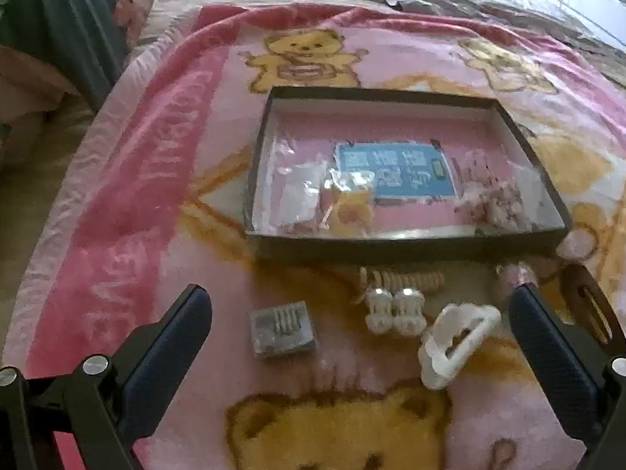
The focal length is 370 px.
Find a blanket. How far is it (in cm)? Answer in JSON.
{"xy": [323, 466], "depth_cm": 18.2}
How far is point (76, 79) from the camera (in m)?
0.340
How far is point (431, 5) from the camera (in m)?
0.786
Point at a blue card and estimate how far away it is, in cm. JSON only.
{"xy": [410, 170], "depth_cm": 39.0}
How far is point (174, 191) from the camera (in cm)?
34.3
